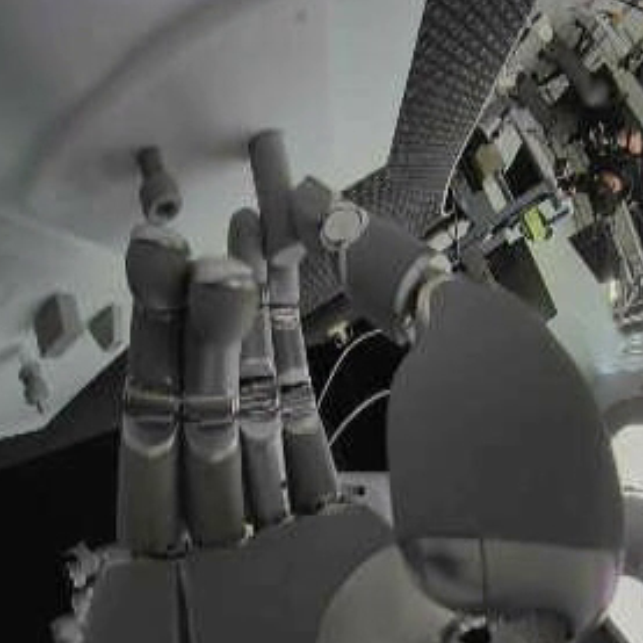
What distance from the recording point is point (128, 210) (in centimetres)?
11.3

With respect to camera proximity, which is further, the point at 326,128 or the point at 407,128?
the point at 407,128

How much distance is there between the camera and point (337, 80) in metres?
0.12

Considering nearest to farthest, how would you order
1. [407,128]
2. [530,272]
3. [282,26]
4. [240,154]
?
[282,26] → [240,154] → [407,128] → [530,272]

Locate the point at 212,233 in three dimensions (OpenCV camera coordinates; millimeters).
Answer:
(-64, -41, 174)

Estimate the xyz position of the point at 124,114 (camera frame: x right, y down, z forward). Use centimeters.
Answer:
(-6.1, -5.0, 7.7)

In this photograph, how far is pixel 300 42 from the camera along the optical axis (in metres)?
0.10

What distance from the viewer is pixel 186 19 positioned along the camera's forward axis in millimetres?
66

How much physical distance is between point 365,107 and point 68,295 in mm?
169

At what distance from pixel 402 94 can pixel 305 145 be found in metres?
0.06

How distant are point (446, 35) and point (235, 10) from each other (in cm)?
11.9

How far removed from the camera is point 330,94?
129 millimetres

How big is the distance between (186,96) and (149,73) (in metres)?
0.02

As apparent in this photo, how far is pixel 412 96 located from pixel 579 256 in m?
3.50

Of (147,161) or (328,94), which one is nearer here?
(147,161)

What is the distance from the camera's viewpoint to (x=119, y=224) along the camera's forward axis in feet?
0.38

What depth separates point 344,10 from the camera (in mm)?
91

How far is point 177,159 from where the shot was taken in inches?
4.24

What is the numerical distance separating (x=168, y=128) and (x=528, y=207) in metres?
1.39

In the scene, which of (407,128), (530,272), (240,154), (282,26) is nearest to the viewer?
(282,26)

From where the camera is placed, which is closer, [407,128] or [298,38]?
[298,38]

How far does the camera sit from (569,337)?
2646 millimetres

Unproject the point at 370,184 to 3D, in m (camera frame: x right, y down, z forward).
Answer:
(0.042, -0.096, 0.259)
